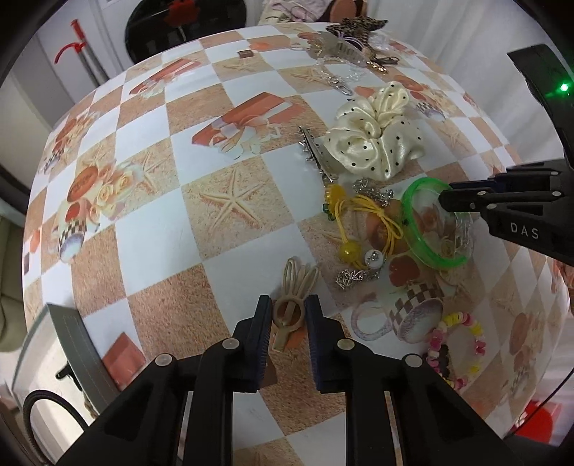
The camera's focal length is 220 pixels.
What's nearer the camera in this picture, the point at 306,406 or the point at 399,233?
Answer:
the point at 306,406
What's nearer the camera in this picture, the point at 445,326 or the point at 179,140?
Answer:
the point at 445,326
What's nearer the camera in this picture, the point at 149,292 or the point at 262,311?
Answer:
the point at 262,311
How far back from the lens is the point at 251,97 in cm?
Answer:
18.2cm
The point at 262,311 from the point at 179,140, distance in cm?
Answer:
16.3cm
